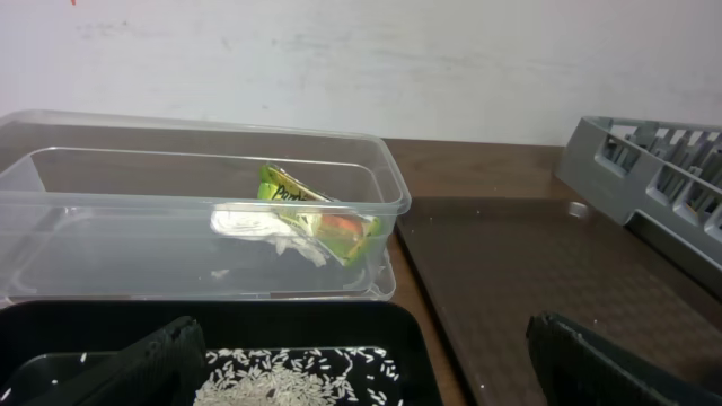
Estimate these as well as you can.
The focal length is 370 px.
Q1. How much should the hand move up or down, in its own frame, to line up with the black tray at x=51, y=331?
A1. 10.4 cm down

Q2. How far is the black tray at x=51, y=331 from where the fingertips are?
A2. 24.7 cm

